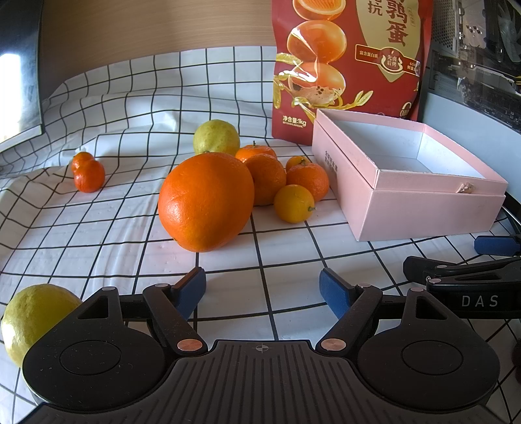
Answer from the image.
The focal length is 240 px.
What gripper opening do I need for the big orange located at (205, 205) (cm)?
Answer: 7.4 centimeters
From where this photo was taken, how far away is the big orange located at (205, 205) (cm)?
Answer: 15.0 centimeters
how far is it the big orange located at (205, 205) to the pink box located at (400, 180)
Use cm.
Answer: 13.8 centimeters
